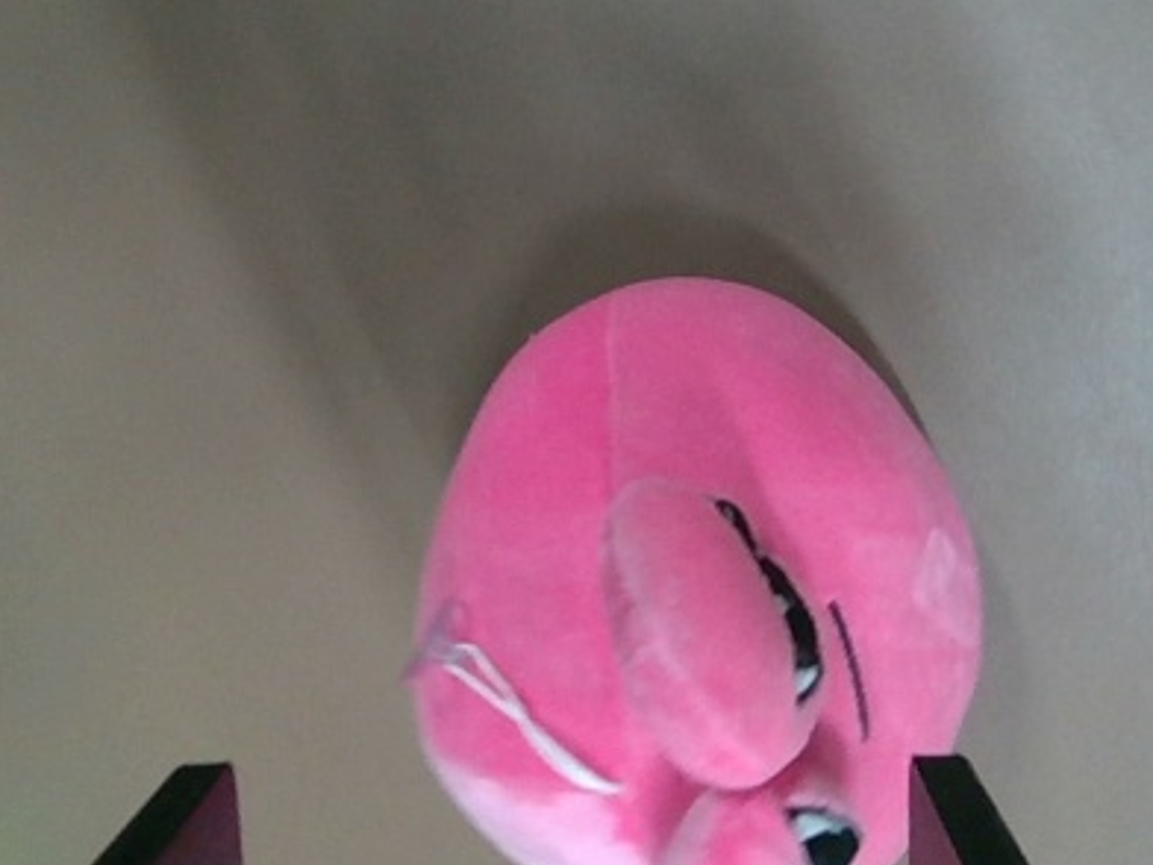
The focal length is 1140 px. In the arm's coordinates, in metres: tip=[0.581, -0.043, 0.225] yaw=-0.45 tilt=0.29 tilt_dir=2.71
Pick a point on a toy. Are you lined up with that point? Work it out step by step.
Toy: pixel (704, 534)
Going straight down, the gripper lands at: (652, 674)
Error right in the picture ≈ 0.005 m
Error up in the picture ≈ 0.020 m
Picture right, in the arm's axes = (cos(yaw), sin(yaw)) = (cos(-0.45), sin(-0.45)) = (0.900, -0.435)
Picture up, in the arm's axes = (-sin(yaw), cos(yaw)) = (0.435, 0.900)
Move = error right × picture right + error up × picture up = 0.005 × (0.900, -0.435) + 0.020 × (0.435, 0.900) = (0.013, 0.016) m
New position = tip + move = (0.581, -0.043) + (0.013, 0.016) = (0.594, -0.027) m
Distance to move = √(0.013² + 0.016²) = 0.021 m
Lined up (within 0.02 m)? 0.021 ≥ 0.02, so no
